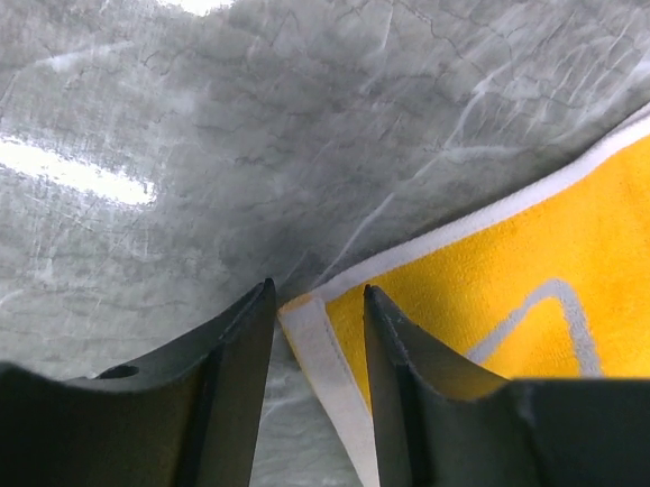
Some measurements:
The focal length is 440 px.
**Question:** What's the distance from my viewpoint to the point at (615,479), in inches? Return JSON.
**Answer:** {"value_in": 1.1}

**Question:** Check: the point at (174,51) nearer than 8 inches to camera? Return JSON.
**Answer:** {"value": true}

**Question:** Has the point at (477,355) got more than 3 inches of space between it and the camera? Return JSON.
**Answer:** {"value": true}

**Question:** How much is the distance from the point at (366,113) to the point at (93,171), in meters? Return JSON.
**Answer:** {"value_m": 0.083}

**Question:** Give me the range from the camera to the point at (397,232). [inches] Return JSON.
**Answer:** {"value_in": 6.1}

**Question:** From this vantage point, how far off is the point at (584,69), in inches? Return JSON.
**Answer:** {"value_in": 5.7}

